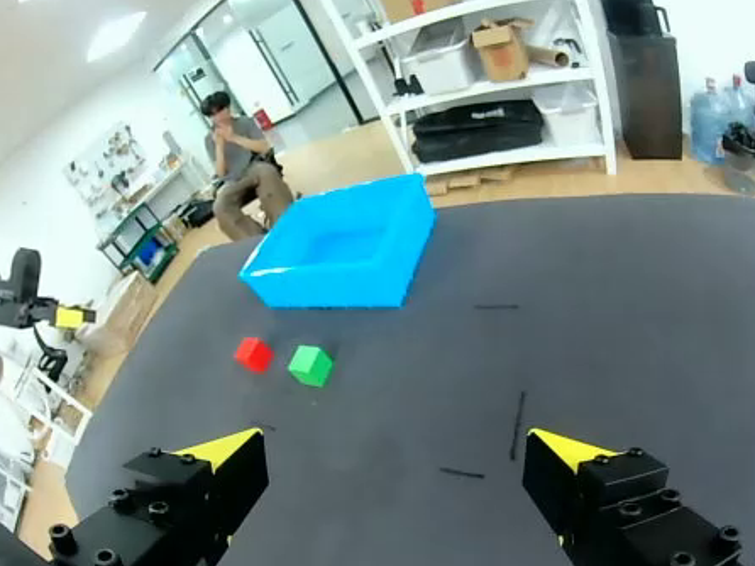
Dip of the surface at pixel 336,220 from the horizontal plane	84 deg
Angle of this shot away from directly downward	53 deg
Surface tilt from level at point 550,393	0 deg
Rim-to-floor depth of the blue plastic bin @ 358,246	71 mm
